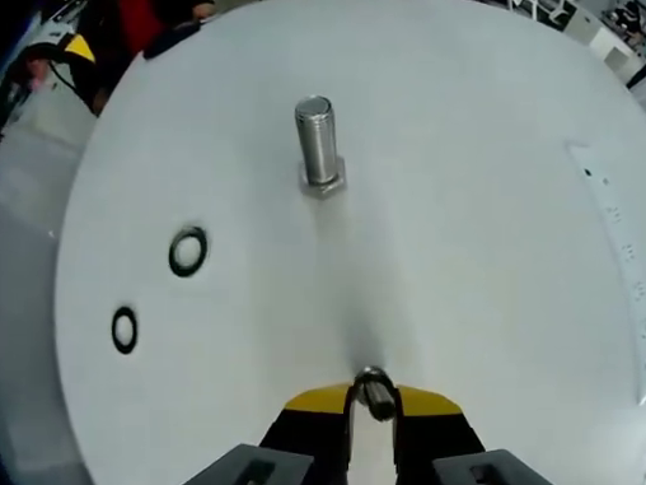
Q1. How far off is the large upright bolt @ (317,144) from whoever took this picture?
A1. About 13.3 centimeters

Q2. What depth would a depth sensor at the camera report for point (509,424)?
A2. About 11.1 centimeters

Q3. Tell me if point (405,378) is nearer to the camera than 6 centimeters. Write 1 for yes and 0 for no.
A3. 0

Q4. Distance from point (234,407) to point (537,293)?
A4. About 21.0 centimeters

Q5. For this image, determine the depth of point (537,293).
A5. About 13.8 centimeters

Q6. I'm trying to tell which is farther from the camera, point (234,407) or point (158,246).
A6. Point (158,246)

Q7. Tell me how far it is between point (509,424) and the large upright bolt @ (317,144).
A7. About 20.3 centimeters

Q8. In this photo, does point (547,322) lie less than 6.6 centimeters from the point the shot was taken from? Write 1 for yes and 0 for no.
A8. 0

